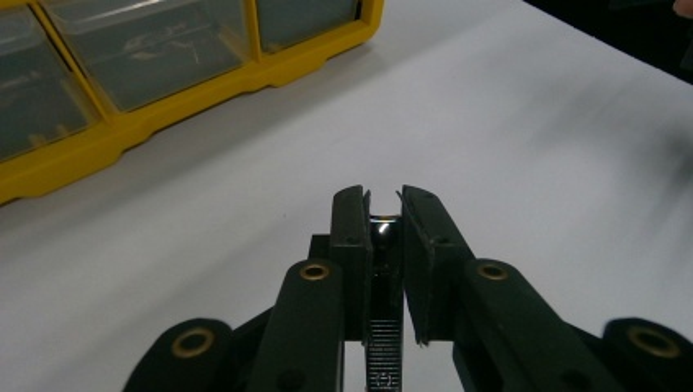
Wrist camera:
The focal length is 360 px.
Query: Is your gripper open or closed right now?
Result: Nearly closed, around a metal object
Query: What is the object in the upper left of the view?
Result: It is a yellow storage case with clear-fronted compartments.
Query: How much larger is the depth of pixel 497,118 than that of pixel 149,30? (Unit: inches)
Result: 3.8
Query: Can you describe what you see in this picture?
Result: A black gripper with a shiny metal object between its jaws is over a plain white surface, with part of a yellow-framed case with clear compartments behind it.
